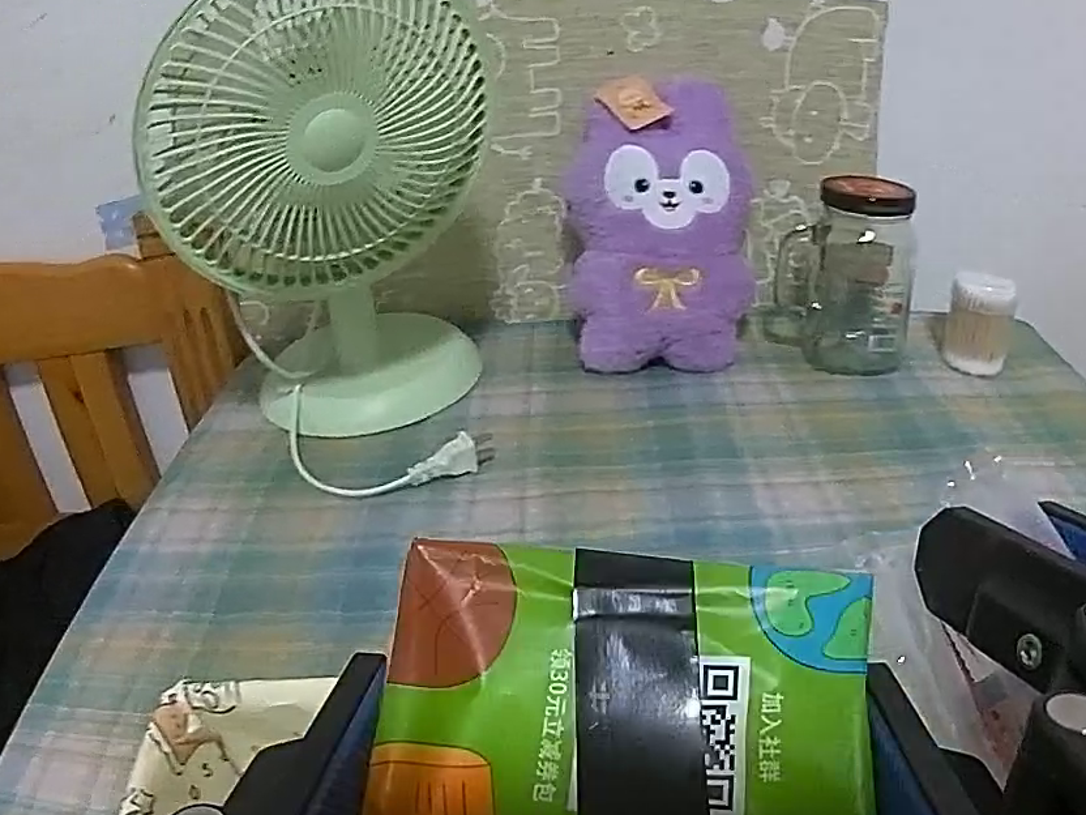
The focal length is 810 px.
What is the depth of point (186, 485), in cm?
48.3
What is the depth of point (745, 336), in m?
0.65
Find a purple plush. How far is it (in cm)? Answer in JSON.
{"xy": [659, 204], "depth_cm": 54.9}
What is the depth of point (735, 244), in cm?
57.7
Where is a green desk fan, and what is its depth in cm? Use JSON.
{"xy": [312, 115], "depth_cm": 38.2}
